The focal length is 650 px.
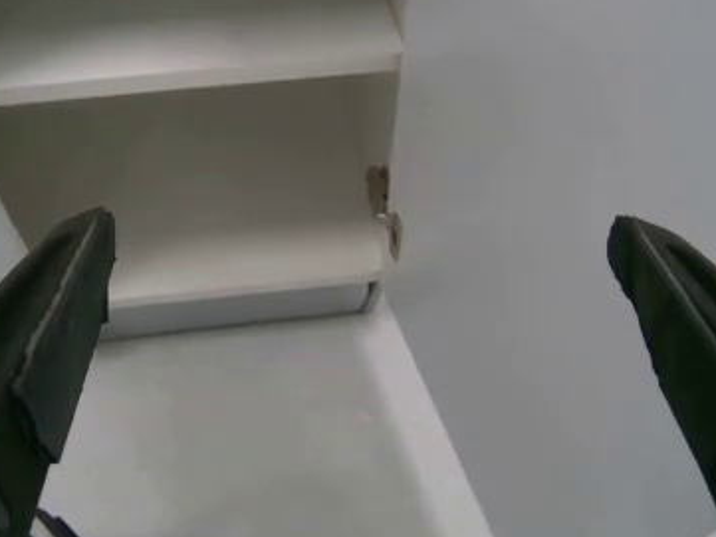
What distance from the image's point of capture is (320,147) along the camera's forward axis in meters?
0.813

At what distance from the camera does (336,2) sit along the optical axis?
0.552 m

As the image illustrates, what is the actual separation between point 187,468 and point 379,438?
20.7cm

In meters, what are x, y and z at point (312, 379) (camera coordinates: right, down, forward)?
(-0.054, 0.128, 0.754)

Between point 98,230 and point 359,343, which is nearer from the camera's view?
point 98,230

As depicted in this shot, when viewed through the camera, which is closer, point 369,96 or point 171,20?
point 171,20

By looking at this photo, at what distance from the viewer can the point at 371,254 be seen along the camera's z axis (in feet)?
2.394

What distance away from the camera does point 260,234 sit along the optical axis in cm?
74.2

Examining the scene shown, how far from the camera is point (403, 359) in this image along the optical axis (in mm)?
770

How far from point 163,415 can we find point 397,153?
15.37 inches

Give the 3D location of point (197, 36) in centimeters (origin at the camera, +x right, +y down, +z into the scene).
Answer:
(-13.2, -19.0, 52.0)

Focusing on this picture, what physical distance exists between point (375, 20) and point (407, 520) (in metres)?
0.469

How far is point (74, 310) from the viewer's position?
9.9cm

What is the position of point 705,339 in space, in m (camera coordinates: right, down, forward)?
(0.049, 0.010, 0.096)

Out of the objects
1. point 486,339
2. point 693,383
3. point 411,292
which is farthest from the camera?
point 411,292

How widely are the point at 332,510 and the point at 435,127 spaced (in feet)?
1.291

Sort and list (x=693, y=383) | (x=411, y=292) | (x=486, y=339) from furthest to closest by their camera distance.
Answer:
1. (x=411, y=292)
2. (x=486, y=339)
3. (x=693, y=383)

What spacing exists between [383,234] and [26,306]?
2.063 ft

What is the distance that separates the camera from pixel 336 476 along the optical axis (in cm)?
68.4

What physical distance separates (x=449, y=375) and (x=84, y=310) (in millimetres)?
530

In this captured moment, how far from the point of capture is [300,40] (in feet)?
1.710

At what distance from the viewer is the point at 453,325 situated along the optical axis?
56.8cm
